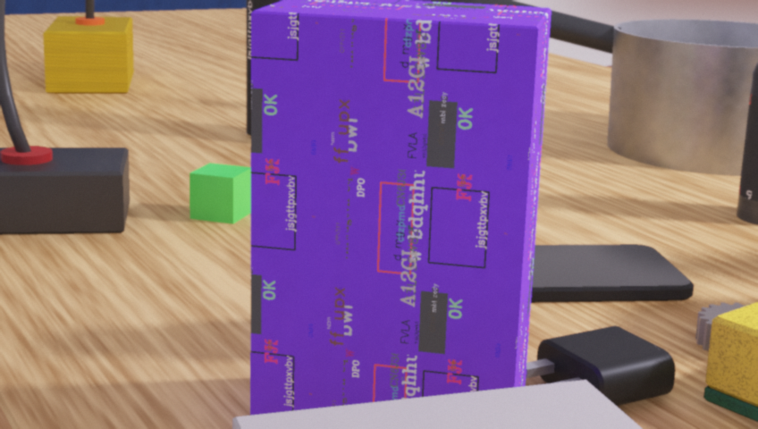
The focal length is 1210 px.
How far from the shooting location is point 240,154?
2.993 feet

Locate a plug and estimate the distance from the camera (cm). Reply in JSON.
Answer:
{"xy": [606, 364], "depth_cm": 49.2}

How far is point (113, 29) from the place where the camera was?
1127mm

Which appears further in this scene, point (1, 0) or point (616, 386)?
point (1, 0)

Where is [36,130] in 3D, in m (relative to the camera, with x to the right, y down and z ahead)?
(-0.274, -0.068, 0.971)

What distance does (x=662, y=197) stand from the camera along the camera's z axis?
2.720 feet

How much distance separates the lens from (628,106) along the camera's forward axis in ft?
3.050

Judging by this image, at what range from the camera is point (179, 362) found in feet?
1.739

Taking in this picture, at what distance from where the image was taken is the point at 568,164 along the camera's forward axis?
0.912 m

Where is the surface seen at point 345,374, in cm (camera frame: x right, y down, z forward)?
(-1.2, 5.9, 44.6)

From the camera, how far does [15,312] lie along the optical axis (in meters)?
0.582

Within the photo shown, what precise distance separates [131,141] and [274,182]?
534mm

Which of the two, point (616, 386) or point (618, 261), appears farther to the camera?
point (618, 261)

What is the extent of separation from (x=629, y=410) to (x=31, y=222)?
1.219ft

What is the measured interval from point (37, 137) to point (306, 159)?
573 mm

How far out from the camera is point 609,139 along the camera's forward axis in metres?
0.972

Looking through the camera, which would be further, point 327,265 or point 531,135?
point 327,265

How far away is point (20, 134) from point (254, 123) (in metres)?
0.329
